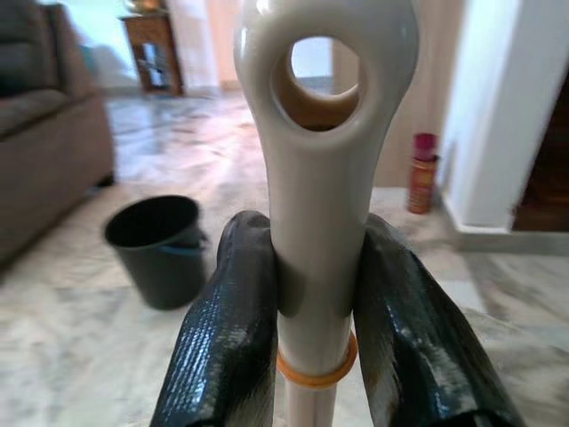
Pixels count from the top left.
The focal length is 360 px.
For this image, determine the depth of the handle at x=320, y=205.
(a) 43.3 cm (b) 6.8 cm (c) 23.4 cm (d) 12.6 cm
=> b
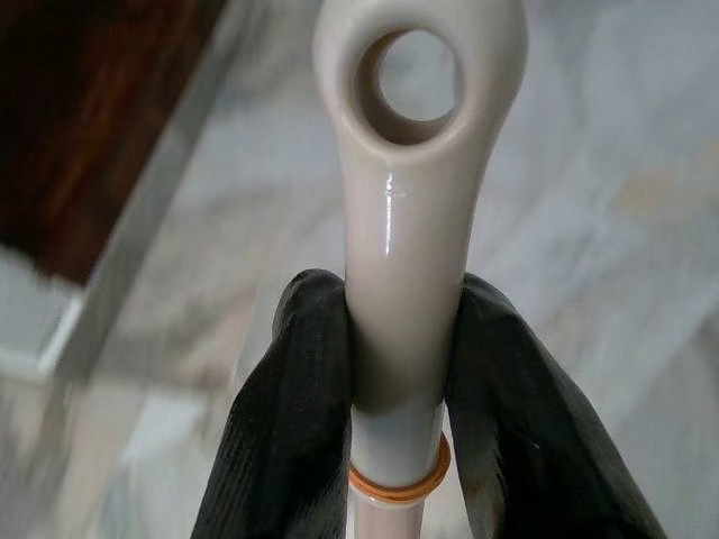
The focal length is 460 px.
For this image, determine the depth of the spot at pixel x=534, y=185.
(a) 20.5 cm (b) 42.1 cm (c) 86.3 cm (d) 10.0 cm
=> c
